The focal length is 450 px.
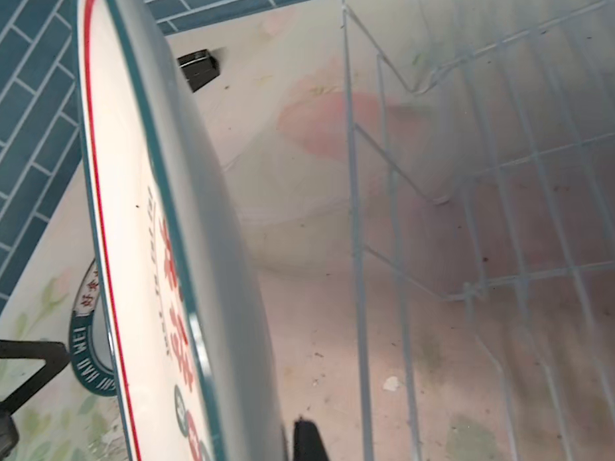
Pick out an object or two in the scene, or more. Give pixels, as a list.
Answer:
- red-lettered plate (176, 253)
- HAO WEI plate (85, 358)
- dish rack (357, 186)

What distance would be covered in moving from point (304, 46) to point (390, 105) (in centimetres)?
16.2

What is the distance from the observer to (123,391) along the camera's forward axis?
0.204 metres

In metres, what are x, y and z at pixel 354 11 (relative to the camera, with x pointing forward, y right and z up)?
(0.512, 0.054, 0.241)

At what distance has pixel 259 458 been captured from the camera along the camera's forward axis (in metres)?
0.065

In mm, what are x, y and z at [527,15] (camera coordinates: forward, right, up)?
(401, 194, 181)

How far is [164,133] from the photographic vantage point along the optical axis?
2.68 inches

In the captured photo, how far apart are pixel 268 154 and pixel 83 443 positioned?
0.333 metres

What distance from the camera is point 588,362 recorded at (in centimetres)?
28.7

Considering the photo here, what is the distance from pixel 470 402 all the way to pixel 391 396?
0.052 metres

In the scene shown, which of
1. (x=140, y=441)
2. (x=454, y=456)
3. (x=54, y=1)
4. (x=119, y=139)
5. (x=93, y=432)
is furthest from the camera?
(x=54, y=1)

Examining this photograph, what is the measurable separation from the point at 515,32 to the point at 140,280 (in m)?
0.376

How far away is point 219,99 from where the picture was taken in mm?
573

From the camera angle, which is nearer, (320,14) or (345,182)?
(345,182)

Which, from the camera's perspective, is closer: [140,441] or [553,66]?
[140,441]

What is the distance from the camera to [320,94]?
19.05 inches

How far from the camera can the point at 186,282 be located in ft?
0.213

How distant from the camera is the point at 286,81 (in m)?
0.522
